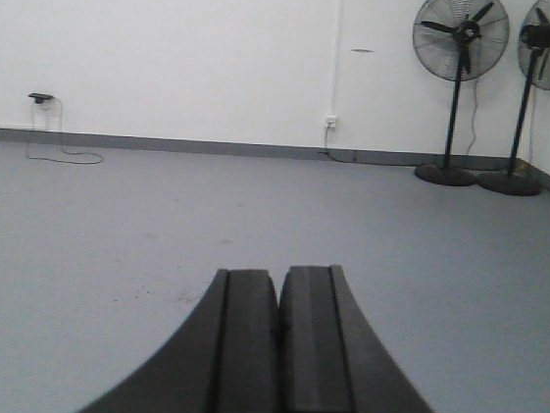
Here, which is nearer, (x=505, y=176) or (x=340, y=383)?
(x=340, y=383)

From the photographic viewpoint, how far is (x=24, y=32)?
10.254ft

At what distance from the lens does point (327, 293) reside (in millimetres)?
127

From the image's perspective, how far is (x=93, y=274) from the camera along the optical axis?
1.88 meters

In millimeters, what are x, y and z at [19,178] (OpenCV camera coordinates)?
(-1453, -164, 2772)

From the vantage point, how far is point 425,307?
179.4 cm

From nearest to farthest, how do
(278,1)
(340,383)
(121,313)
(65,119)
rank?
(340,383) → (121,313) → (278,1) → (65,119)

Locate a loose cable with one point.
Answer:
[64,151]

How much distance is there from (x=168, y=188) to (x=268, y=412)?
107.48 inches

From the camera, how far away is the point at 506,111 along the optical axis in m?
3.17

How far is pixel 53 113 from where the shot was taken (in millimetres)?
3328

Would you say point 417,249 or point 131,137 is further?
point 131,137

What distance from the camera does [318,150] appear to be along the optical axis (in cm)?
335.2

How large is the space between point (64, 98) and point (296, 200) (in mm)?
1813

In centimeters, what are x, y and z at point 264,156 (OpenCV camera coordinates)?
(-7.6, -35.2, 338.0)

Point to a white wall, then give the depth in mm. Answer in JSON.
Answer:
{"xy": [172, 43], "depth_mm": 3113}

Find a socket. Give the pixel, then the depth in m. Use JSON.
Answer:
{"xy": [332, 122], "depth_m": 3.242}

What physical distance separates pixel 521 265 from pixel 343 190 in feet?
3.43

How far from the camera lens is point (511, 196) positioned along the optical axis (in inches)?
114.15

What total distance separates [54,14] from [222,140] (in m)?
1.33
